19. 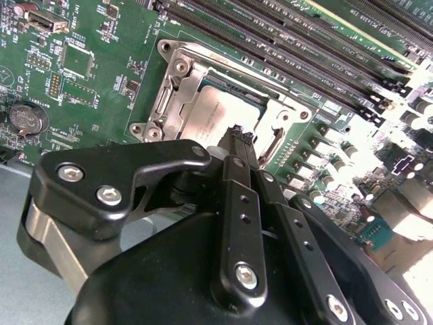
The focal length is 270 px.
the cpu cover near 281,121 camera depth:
168 millimeters
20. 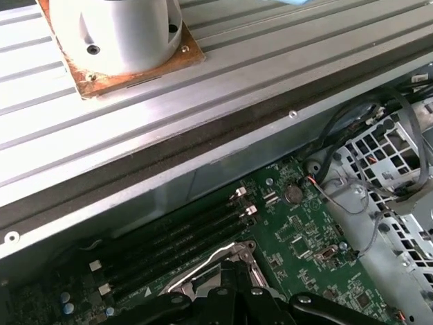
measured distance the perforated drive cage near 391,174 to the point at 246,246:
167 millimeters
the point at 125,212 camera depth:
208 millimeters
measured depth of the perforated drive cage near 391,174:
281 millimeters
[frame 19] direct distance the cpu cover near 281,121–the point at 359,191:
88 millimeters
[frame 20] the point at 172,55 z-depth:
342 millimeters
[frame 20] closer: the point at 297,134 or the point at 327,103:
the point at 327,103
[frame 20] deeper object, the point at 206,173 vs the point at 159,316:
the point at 206,173
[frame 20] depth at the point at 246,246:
264 millimeters
